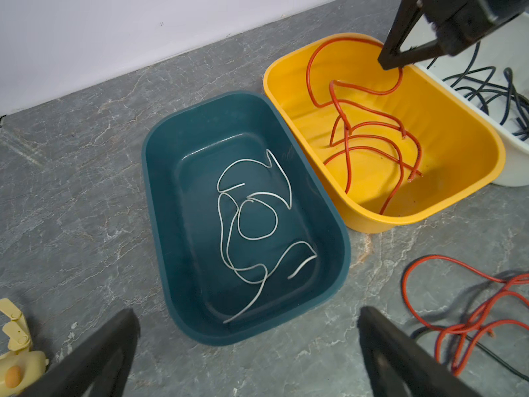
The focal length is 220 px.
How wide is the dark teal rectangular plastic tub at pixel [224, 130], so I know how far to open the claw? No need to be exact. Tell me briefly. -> Around 164 millimeters across.
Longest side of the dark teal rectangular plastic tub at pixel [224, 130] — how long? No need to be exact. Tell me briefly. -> Around 244 millimeters long.
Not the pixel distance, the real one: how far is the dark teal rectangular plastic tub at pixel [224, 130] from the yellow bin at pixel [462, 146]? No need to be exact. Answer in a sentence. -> The distance is about 274 millimeters.
